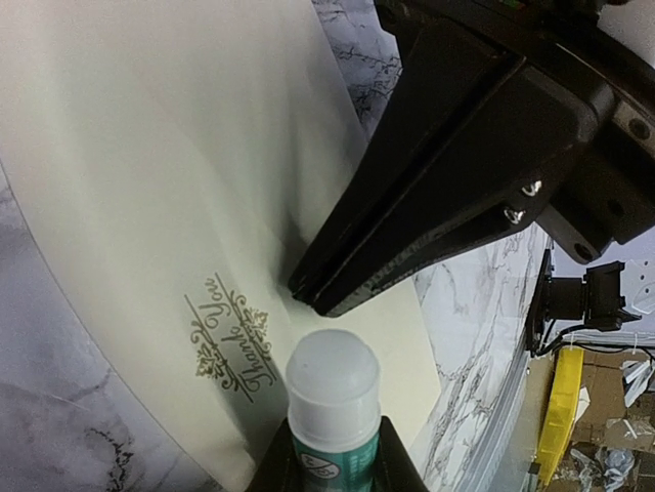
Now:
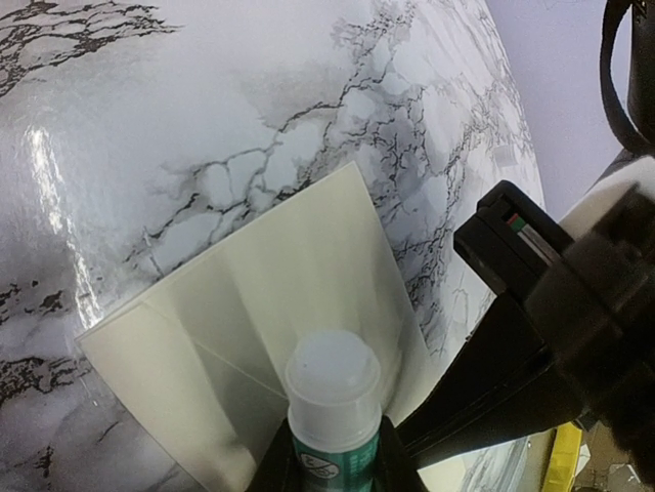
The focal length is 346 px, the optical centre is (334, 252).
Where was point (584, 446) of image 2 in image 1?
[584, 389]
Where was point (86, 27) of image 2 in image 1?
out of view
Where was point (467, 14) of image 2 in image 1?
out of view
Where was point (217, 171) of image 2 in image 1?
out of view
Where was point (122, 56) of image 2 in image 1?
out of view
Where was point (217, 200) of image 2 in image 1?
out of view
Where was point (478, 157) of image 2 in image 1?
hidden
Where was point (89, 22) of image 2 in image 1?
out of view
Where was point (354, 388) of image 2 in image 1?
moved
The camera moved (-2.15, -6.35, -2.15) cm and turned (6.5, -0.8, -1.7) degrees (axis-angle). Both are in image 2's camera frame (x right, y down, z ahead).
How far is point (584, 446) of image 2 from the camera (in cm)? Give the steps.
In image 1: (584, 389)
Lens distortion: too large to triangulate
Depth ≈ 63.8 cm
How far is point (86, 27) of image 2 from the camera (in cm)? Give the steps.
In image 1: out of view, so can't triangulate
Depth ≈ 5.8 cm
